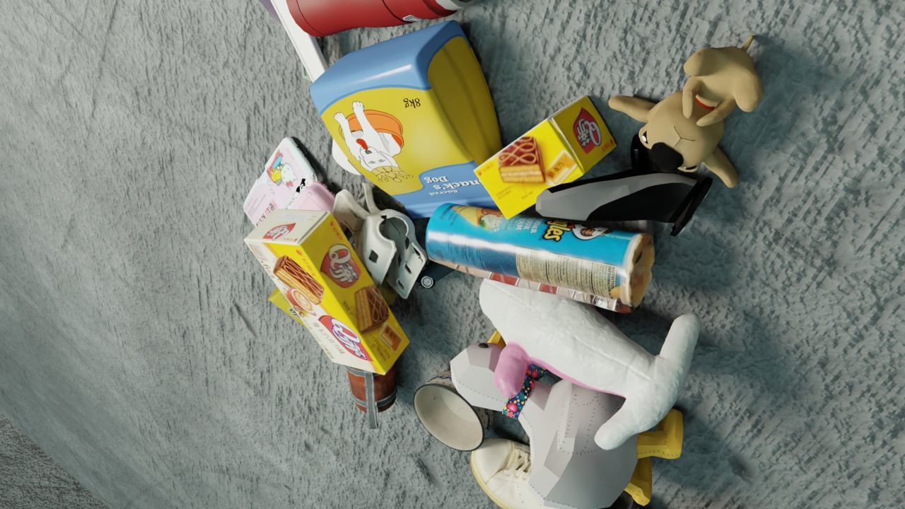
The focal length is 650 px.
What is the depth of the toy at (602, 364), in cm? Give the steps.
Edges: (478, 297), (698, 335)
True size ≈ 24.1 cm
Size in pixels = √((698 - 478)² + (335 - 297)²) = 223 px
Distance = focal length × true size / size in pixels = 650 × 24.1 / 223 = 70.2 cm
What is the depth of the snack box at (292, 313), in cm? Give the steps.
Edges: (269, 301), (396, 297)
True size ≈ 18.2 cm
Size in pixels = √((396 - 269)² + (301 - 297)²) = 127 px
Distance = focal length × true size / size in pixels = 650 × 18.2 / 127 = 93.1 cm
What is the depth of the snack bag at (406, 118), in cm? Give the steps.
Edges: (431, 26), (492, 208)
True size ≈ 20.8 cm
Size in pixels = √((492 - 431)² + (208 - 26)²) = 192 px
Distance = focal length × true size / size in pixels = 650 × 20.8 / 192 = 70.4 cm
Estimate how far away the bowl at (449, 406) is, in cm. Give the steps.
Edges: (419, 387), (481, 444)
True size ≈ 11.9 cm
Size in pixels = √((481 - 419)² + (444 - 387)²) = 84 px
Distance = focal length × true size / size in pixels = 650 × 11.9 / 84 = 92.1 cm
